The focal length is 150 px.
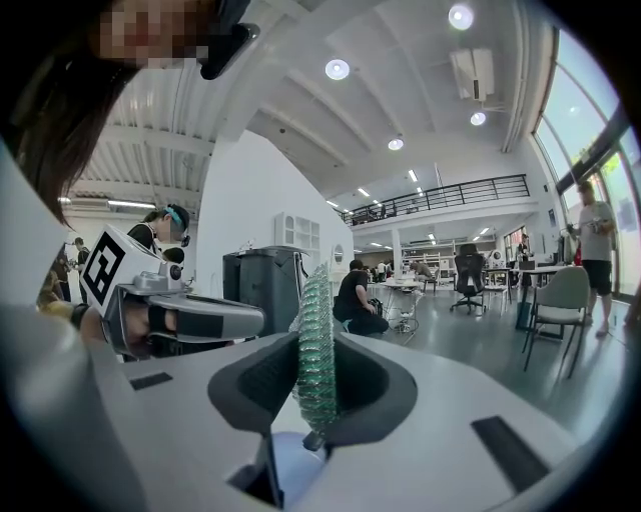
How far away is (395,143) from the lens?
3754mm

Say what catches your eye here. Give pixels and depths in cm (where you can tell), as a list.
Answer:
- plate (290,471)
- black bin (261,286): 119.3 cm

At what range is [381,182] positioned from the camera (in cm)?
620.9

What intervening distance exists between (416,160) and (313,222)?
16.066 feet

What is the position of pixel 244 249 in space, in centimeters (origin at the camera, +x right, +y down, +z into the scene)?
(-66.6, -7.7, 130.6)

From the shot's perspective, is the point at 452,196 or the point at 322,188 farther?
the point at 322,188

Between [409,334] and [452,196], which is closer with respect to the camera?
[409,334]

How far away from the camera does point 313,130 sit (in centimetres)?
439.5

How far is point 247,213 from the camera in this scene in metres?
2.188

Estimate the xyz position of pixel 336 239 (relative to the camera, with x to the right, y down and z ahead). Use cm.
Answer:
(49.1, -48.9, 396.6)

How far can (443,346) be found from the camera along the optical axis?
1.163 metres

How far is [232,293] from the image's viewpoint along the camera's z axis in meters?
1.558

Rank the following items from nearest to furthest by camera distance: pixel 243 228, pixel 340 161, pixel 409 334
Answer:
1. pixel 409 334
2. pixel 243 228
3. pixel 340 161

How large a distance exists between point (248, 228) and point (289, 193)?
1.228 m

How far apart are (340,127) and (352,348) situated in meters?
6.341

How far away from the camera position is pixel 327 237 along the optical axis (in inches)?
143.96

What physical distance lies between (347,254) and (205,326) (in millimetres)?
4314

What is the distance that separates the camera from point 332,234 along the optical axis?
3.837 metres
